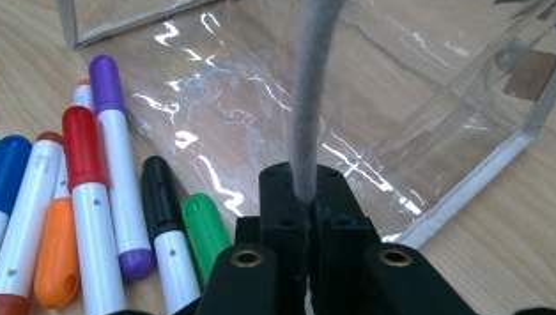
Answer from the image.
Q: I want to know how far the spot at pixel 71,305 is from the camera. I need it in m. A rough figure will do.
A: 0.16 meters
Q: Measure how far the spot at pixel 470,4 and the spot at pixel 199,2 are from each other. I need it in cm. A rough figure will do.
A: 25 centimeters
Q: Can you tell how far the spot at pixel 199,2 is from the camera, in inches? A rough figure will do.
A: 12 inches
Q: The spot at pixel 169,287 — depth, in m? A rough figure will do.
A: 0.15 meters
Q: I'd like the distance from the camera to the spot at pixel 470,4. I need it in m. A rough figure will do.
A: 0.37 meters
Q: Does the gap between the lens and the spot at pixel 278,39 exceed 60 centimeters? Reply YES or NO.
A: NO
